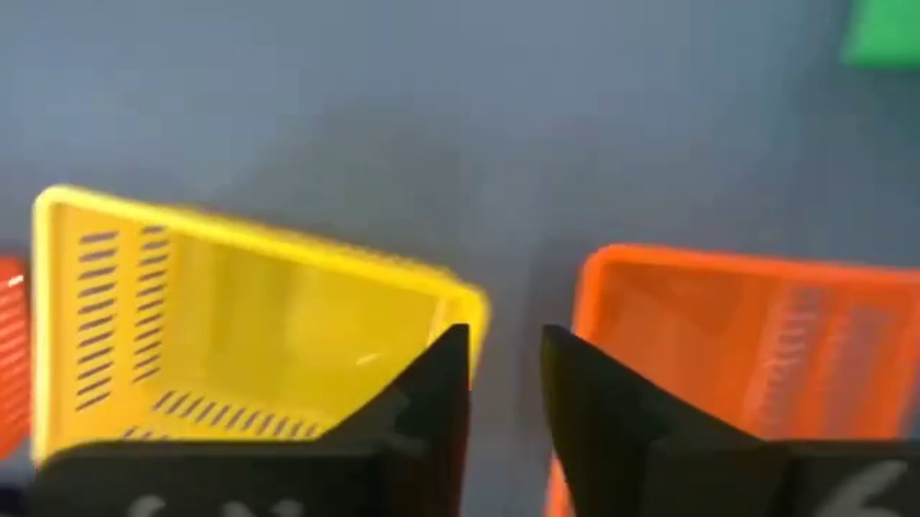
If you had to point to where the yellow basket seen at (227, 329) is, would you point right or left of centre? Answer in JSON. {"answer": "left"}
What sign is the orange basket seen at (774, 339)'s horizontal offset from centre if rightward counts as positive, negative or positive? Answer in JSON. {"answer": "positive"}
